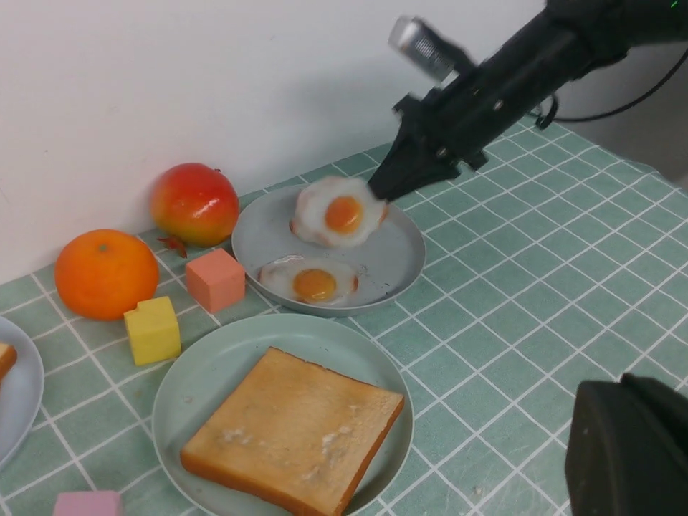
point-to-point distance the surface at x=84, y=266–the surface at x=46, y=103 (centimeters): 12.3
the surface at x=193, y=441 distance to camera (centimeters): 43.1
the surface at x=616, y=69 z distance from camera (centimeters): 114.6
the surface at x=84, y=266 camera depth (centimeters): 50.2
